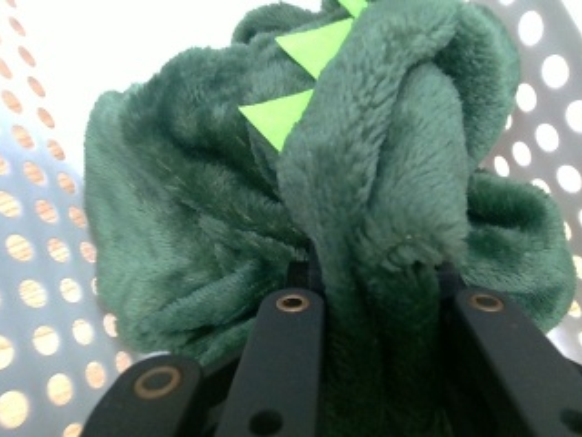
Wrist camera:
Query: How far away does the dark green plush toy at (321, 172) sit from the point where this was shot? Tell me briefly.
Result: Roughly 3.1 inches from the viewpoint.
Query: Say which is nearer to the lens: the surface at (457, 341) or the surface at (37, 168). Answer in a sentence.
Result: The surface at (457, 341) is closer.
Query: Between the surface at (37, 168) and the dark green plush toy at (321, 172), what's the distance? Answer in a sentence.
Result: I get 4.5 inches.
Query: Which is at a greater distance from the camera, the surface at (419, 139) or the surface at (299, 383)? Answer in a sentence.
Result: The surface at (419, 139) is further away.
